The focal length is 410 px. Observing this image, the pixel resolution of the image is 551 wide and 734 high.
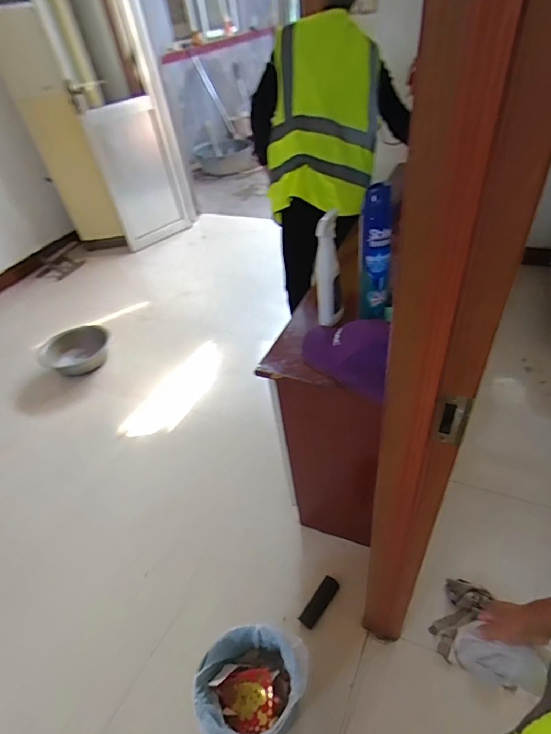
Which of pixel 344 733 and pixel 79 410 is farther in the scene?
pixel 79 410

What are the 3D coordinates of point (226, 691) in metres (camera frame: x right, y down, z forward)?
(-0.125, 0.835, 0.974)

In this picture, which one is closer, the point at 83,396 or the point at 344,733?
the point at 344,733

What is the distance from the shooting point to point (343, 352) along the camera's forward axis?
2.952ft

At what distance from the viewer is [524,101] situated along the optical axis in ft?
0.945

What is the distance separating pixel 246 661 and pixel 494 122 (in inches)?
48.02

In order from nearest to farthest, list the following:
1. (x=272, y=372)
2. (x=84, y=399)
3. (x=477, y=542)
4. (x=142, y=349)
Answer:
(x=272, y=372), (x=477, y=542), (x=84, y=399), (x=142, y=349)

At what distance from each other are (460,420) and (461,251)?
0.704 feet

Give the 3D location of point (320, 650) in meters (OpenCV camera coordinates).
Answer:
(0.135, 0.850, 1.128)

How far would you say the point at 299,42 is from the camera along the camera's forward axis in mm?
1499

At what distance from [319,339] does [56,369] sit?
1.814 meters

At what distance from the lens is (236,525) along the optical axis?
195.2 cm

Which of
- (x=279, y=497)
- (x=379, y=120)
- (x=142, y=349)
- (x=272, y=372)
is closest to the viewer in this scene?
(x=272, y=372)

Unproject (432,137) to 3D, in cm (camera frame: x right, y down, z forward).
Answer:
(12.1, -17.4, 32.4)

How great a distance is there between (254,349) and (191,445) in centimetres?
71.9

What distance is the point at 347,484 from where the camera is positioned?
1209 millimetres

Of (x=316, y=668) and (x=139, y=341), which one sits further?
(x=139, y=341)

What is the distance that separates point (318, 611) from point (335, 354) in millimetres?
850

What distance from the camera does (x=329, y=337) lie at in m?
0.950

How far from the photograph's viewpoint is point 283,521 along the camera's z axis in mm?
1960

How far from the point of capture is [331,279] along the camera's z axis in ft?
3.258

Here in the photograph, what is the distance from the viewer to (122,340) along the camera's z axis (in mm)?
2421

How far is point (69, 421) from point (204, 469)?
0.753 meters
